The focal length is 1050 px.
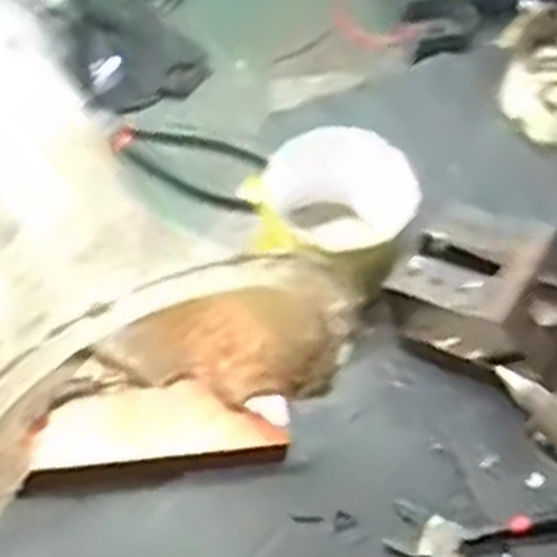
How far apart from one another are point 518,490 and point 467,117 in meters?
0.262

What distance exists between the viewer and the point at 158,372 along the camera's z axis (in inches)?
22.24

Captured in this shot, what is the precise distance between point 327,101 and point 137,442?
11.26 inches

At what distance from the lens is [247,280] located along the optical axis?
43.4 cm

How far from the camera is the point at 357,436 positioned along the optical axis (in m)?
0.585

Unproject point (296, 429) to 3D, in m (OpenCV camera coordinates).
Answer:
(0.010, 0.084, 0.585)

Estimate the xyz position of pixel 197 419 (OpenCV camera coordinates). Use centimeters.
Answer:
(-4.3, 7.6, 56.5)

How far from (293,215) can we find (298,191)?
0.076 ft

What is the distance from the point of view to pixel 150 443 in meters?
0.556

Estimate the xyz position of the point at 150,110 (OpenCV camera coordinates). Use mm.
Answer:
(-82, -107, 689)

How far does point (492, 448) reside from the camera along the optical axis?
23.43 inches

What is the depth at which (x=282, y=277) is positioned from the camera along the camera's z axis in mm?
443

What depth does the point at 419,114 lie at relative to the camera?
0.726m

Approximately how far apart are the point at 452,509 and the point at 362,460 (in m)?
0.054

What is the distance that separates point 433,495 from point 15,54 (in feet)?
1.091

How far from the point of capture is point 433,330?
24.66 inches

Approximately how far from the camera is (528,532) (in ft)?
1.839

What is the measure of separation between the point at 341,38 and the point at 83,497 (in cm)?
37.9
